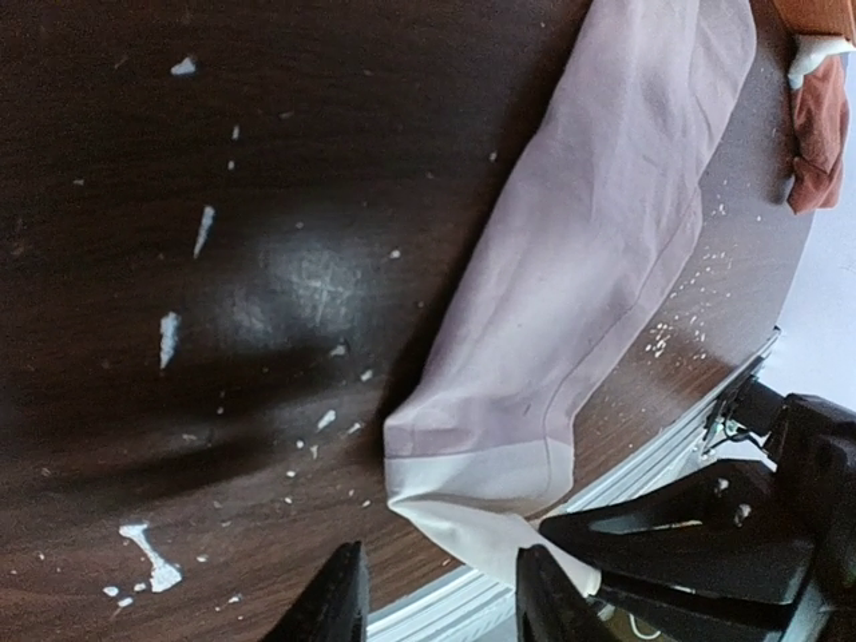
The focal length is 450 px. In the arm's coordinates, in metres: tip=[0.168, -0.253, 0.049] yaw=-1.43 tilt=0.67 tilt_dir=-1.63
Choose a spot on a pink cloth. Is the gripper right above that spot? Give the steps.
Pink cloth: pixel (586, 244)
Where the gripper would land: (352, 455)
Gap right in the image ≈ 0.079 m
Gap up in the image ≈ 0.047 m
Image right, in the arm's axes = (cos(yaw), sin(yaw)) = (cos(-1.43), sin(-1.43)) = (0.140, -0.990)
Image up, in the arm's axes = (-sin(yaw), cos(yaw)) = (0.990, 0.140)
Move = gap right · image right + gap up · image up = 0.079 · (0.140, -0.990) + 0.047 · (0.990, 0.140) = (0.058, -0.072) m
Target = tip + move = (0.168, -0.253) + (0.058, -0.072) = (0.226, -0.325) m
Length of the move = √(0.058² + (-0.072)²) = 0.092 m
Lined up (within 0.02 m)? 0.092 ≥ 0.02, so no
